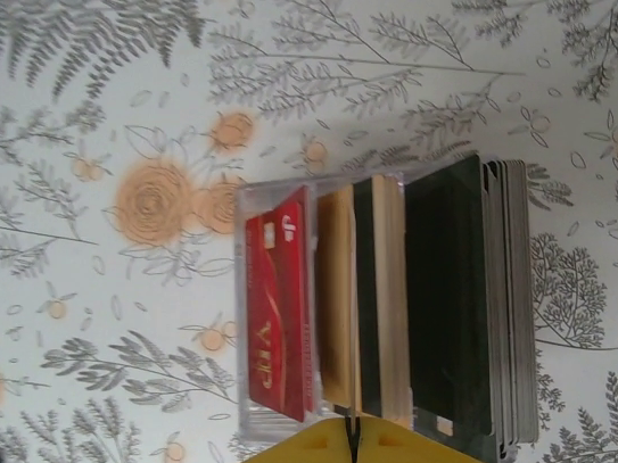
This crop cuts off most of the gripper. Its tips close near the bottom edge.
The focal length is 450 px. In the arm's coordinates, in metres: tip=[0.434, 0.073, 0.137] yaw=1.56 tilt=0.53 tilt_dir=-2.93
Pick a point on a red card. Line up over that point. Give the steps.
Red card: pixel (279, 327)
Spot straight below the gripper: (373, 389)
Offset right in the image ≈ -0.040 m
Offset up in the image ≈ 0.021 m
Image right, in the arm's axes = (cos(yaw), sin(yaw)) = (cos(1.56), sin(1.56)) = (0.011, 1.000)
Image up, in the arm's axes = (-sin(yaw), cos(yaw)) = (-1.000, 0.011)
Move = offset right · image right + offset up · image up = -0.040 · (0.011, 1.000) + 0.021 · (-1.000, 0.011) = (-0.021, -0.040) m
Goal = tip + move = (0.434, 0.073) + (-0.021, -0.040) = (0.413, 0.033) m
Distance to move = √((-0.021)² + (-0.040)²) = 0.045 m
Lined up before moving (within 0.02 m)? 0.045 ≥ 0.02, so no
